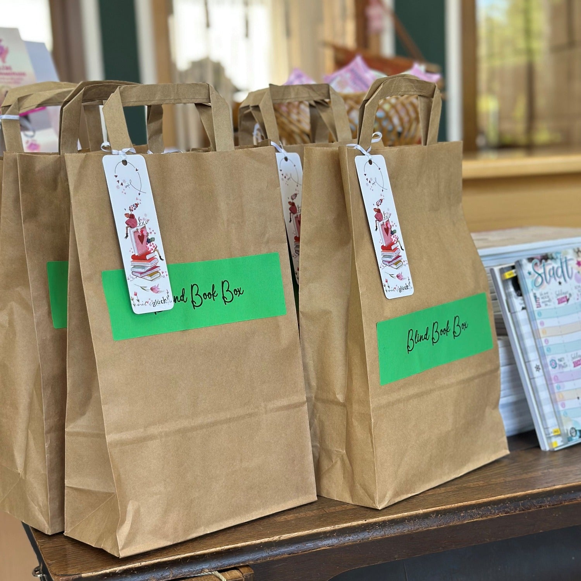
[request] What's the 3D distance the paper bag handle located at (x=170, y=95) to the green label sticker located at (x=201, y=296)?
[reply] That's roughly 196mm.
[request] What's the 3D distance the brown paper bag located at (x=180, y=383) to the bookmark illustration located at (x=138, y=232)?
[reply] That's roughly 147mm.
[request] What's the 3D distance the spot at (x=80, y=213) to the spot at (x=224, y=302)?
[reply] That's roughly 165mm.
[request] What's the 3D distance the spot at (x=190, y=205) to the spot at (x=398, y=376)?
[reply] That's roughly 271mm.
